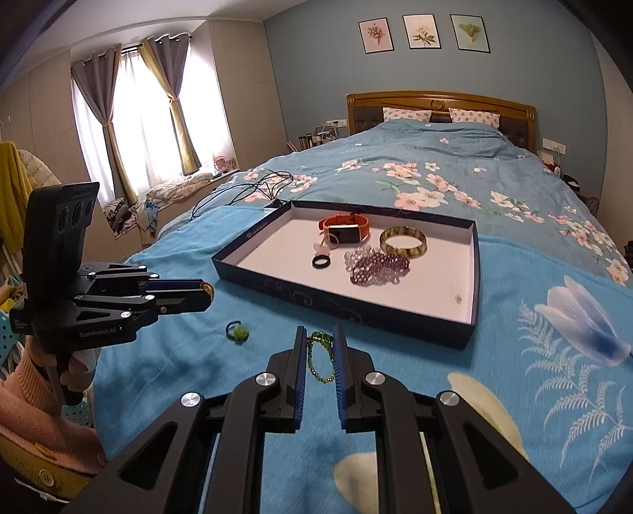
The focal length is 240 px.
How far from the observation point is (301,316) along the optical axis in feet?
0.769

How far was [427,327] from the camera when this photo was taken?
0.174 m

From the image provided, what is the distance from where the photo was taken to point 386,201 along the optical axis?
1.773ft

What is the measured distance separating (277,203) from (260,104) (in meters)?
2.331

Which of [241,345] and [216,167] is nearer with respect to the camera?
[241,345]

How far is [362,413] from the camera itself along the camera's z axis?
0.068 meters

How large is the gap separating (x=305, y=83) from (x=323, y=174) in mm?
2092

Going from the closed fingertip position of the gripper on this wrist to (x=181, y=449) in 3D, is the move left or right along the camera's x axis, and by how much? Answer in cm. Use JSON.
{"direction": "left", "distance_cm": 3.7}

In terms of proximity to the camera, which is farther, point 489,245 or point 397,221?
point 397,221

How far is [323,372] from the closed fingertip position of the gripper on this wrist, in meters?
0.068

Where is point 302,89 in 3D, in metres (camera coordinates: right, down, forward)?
(-0.176, -2.104, 2.193)

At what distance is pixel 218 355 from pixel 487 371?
23.7 centimetres

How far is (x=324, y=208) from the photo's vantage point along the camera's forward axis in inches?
15.11

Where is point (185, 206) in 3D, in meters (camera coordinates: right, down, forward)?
(-1.232, -0.630, 1.961)

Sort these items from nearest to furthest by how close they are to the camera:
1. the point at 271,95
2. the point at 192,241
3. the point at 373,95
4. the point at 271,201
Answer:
the point at 192,241, the point at 271,201, the point at 373,95, the point at 271,95

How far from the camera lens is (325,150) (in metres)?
1.309

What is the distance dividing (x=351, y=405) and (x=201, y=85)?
2983 millimetres

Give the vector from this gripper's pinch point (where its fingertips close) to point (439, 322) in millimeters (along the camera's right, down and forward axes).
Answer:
(91, 0, 36)

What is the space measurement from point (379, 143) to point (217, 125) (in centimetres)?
182.1

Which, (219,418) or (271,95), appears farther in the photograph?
(271,95)

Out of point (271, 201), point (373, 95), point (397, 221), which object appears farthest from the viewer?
point (373, 95)

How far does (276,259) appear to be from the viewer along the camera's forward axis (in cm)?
32.2

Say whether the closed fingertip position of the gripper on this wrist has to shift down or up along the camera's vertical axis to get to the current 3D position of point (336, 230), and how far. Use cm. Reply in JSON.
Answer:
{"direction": "up", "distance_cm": 9.3}

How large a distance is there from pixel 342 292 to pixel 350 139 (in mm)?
1625

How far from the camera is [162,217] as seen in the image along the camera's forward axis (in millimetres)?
1807

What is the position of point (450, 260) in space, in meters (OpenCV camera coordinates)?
(0.160, -0.016, 0.262)

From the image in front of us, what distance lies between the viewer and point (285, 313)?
0.241 meters
